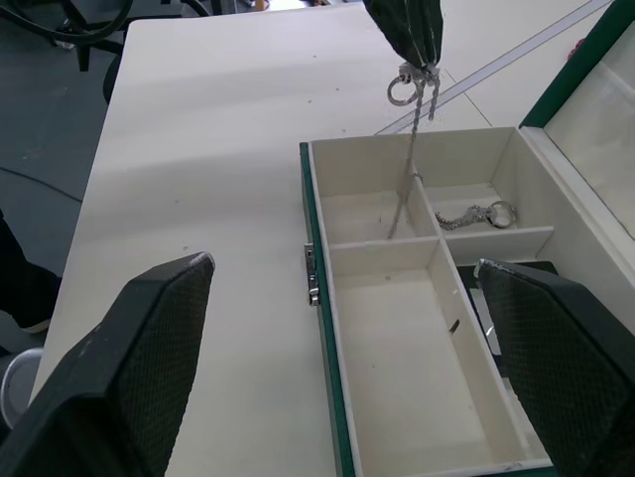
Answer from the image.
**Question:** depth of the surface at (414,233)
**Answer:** 11.7 inches

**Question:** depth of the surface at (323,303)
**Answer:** 8.1 inches

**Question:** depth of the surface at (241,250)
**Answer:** 11.7 inches

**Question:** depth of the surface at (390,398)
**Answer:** 8.7 inches

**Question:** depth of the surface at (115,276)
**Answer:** 11.2 inches

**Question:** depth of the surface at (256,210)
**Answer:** 12.7 inches

